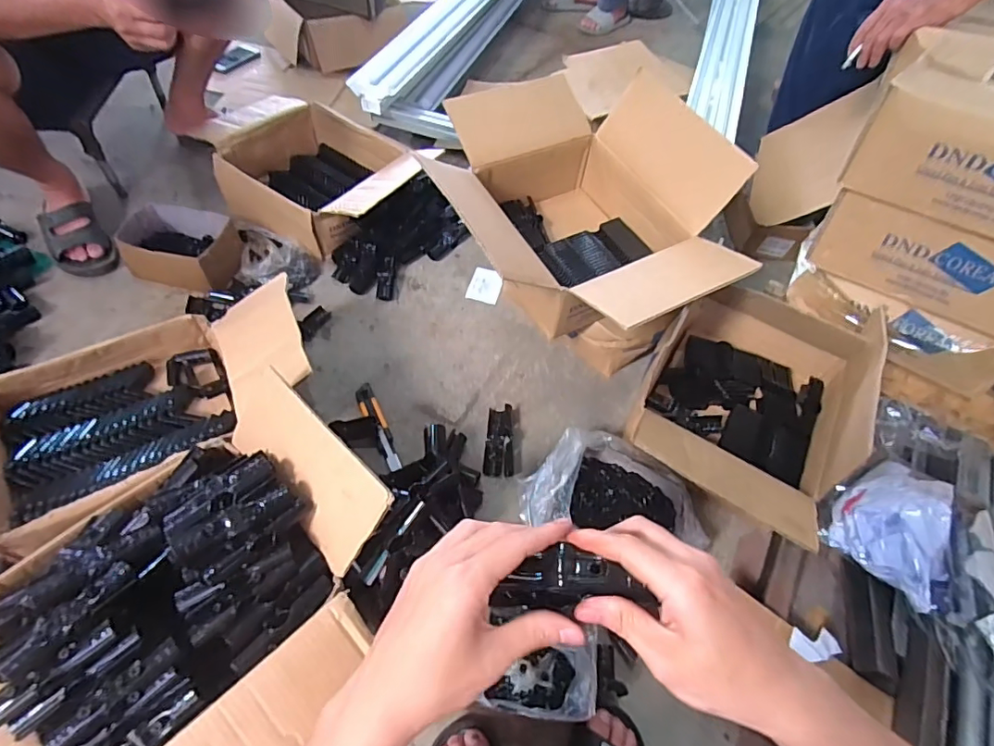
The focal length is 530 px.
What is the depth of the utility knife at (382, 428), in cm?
93.0
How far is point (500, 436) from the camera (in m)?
0.92
